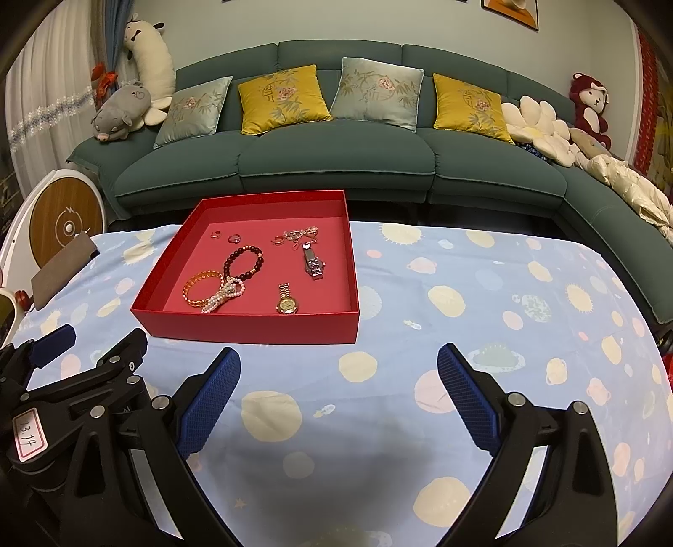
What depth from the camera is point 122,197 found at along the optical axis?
0.86 m

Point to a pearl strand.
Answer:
(225, 295)

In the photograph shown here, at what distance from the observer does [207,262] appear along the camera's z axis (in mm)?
336

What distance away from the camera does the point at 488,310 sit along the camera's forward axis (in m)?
0.27

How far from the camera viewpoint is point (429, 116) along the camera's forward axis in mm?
1070

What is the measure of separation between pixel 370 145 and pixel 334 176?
17.3 cm

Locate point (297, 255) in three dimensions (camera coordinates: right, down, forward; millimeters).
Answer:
(-53, -23, 345)

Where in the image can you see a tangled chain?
[301,234]

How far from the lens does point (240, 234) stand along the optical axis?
15.10 inches

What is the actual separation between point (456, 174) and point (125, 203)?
1415 millimetres

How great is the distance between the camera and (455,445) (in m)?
0.16

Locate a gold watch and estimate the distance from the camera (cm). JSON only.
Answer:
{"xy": [287, 299], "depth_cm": 27.9}

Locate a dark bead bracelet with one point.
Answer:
(244,263)

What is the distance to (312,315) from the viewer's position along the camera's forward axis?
21.1cm

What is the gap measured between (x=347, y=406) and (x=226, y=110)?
1.44 m

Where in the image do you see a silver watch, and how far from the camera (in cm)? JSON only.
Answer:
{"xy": [313, 263], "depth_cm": 30.8}

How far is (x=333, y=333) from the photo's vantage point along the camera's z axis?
230 mm

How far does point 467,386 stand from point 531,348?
23.4cm

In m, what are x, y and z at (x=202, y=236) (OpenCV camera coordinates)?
(-0.220, -0.060, 0.380)

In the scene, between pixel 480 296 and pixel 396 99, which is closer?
pixel 480 296

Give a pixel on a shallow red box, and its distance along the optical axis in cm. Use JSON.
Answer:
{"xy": [253, 326], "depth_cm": 22.0}

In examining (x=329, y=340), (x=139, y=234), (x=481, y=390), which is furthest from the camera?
(x=139, y=234)

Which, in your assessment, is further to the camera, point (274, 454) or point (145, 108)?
point (145, 108)
